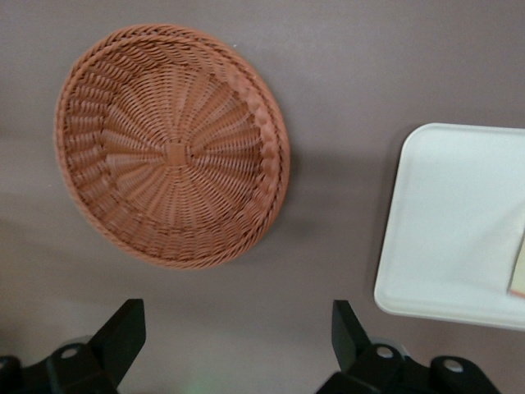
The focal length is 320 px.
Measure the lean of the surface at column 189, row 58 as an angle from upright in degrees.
28

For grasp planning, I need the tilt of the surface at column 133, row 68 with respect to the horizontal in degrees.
53

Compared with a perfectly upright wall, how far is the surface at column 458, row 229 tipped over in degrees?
90

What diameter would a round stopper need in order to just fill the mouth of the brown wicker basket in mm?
273

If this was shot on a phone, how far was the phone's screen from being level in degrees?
19

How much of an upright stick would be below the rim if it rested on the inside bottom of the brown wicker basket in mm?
46

